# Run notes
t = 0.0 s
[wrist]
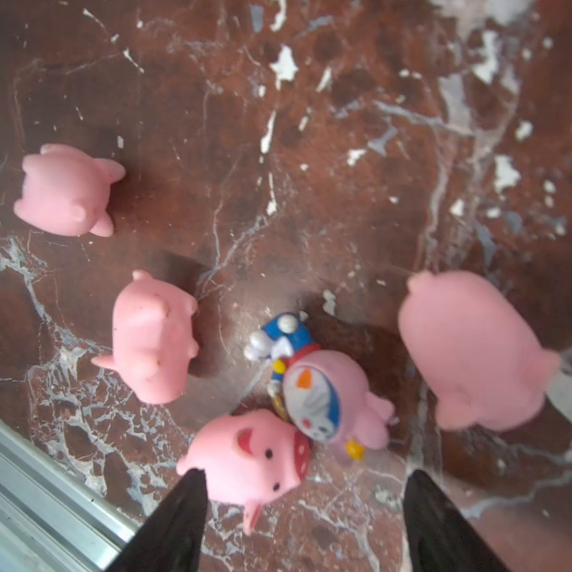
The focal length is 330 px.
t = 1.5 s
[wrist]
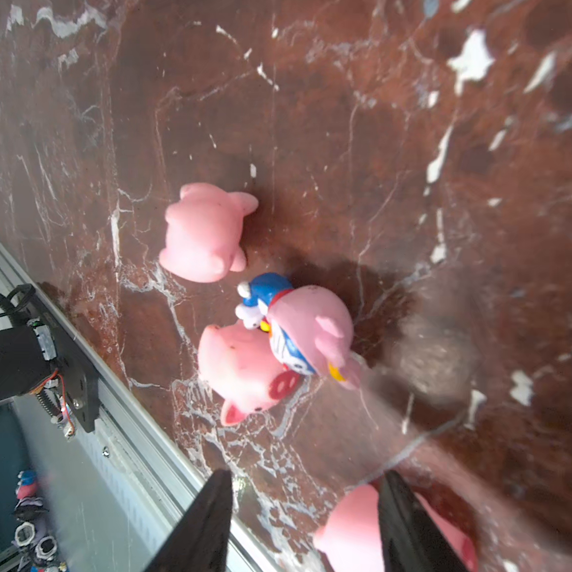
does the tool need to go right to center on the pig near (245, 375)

No

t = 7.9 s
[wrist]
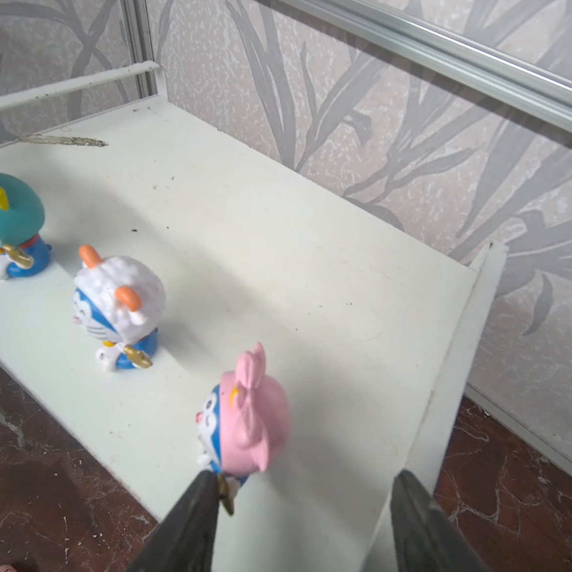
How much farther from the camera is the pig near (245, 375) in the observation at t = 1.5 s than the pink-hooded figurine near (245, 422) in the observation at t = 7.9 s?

3cm

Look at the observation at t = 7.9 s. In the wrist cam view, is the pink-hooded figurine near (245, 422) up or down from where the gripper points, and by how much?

Up 2cm

